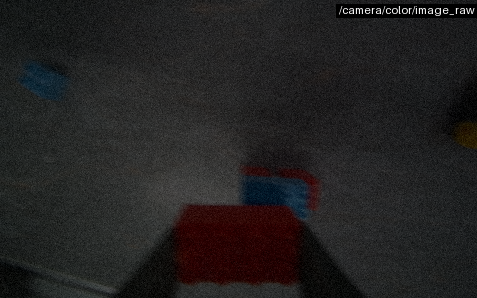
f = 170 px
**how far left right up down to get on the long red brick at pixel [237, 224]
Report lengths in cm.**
Move 0.1 cm right and 1.4 cm up to align with the long red brick at pixel [237, 224].

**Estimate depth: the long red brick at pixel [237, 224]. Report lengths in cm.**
It's about 8.7 cm away.

